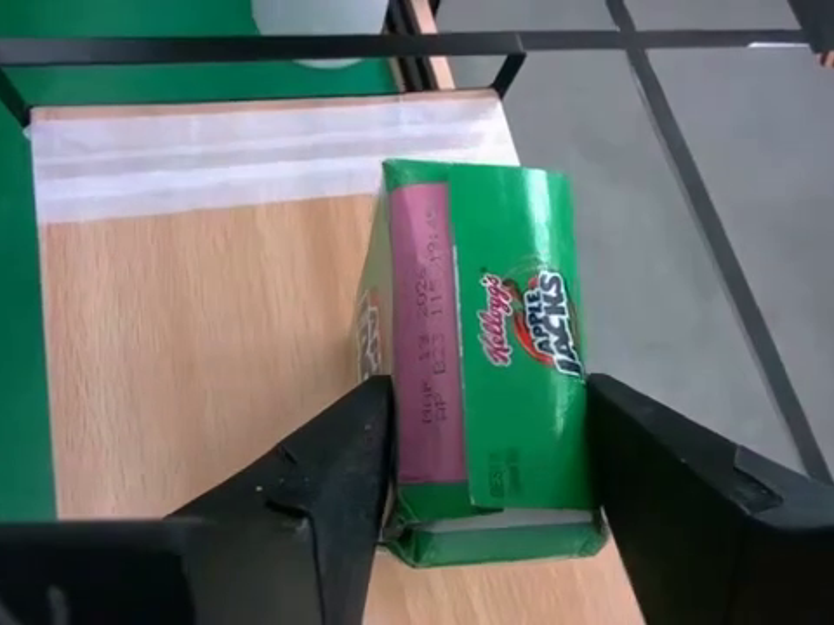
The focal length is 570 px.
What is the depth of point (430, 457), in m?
0.091
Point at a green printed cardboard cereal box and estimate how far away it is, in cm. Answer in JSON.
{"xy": [469, 330], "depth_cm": 9.6}
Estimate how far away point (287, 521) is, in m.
0.057
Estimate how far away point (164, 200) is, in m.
0.217
